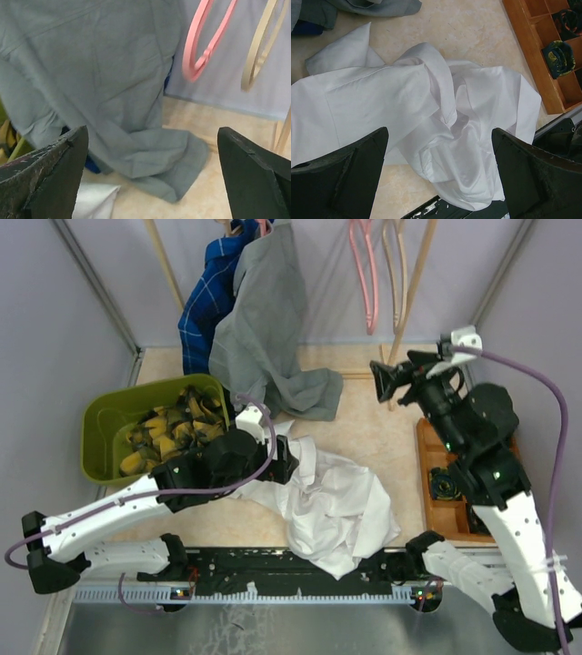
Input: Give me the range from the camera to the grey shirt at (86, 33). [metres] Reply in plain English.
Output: That's 0.451m.
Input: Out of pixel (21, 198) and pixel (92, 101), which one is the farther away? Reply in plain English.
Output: Pixel (92, 101) is the more distant one.
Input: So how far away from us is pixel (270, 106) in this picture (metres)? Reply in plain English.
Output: 0.732m.
